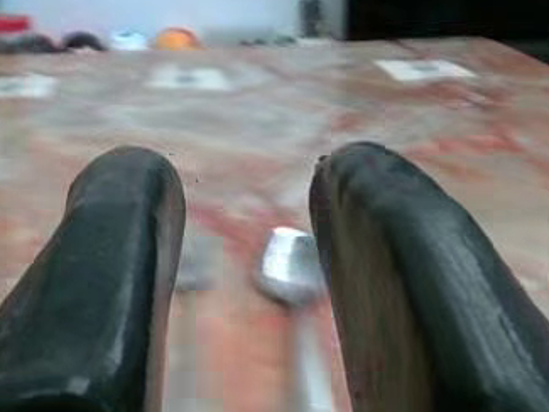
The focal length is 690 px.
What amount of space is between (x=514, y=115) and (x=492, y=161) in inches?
5.82

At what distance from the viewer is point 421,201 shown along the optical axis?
0.252ft

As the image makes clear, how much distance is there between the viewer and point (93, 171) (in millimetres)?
93

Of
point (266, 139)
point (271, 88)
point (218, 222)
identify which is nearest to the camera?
point (218, 222)

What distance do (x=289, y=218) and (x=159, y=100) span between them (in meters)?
0.36

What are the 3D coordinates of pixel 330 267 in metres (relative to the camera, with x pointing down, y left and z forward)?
(0.009, -0.008, 0.104)

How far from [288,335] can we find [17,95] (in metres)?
0.59

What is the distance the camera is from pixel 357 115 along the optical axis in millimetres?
683

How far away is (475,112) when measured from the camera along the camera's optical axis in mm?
692

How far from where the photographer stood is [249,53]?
98.7 cm

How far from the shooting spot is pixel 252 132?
2.088 feet

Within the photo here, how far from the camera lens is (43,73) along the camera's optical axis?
2.875 feet

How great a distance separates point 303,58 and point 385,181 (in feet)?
2.92

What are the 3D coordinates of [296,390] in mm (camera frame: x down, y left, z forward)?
(79, -9, 291)

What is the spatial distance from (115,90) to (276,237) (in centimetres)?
48.9

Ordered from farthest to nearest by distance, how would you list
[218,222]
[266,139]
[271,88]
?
1. [271,88]
2. [266,139]
3. [218,222]

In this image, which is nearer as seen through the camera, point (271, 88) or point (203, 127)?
point (203, 127)

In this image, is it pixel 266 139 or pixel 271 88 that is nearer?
pixel 266 139

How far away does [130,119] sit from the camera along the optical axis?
0.69 meters

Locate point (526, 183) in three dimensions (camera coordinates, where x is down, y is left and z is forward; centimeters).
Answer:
(-1.6, -18.4, 51.7)

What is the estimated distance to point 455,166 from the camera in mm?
547

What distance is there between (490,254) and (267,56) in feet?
3.02
